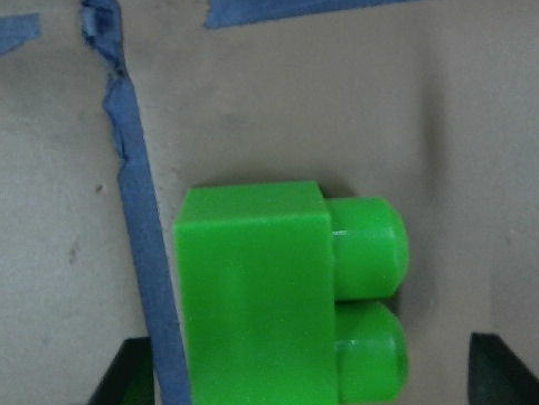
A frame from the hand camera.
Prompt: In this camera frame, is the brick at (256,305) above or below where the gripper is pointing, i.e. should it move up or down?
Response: Up.

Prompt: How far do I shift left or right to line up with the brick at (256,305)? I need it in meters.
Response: 0.015 metres left.

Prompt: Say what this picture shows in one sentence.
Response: A bright green toy building brick lies on its side on a brownish-grey surface marked with blue tape, with dark gripper fingertips at the lower edges.

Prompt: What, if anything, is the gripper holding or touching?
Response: The gripper does not appear to be holding anything.

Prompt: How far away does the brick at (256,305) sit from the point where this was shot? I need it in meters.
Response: Roughly 0.128 metres.

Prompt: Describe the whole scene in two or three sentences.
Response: A green toy brick with two round studs pointing right rests on a scuffed brownish-grey surface. A wrinkled strip of blue tape runs down the surface to the left of the brick, and more blue tape is visible along the top. Dark gripper fingertips show at the lower left and lower right.

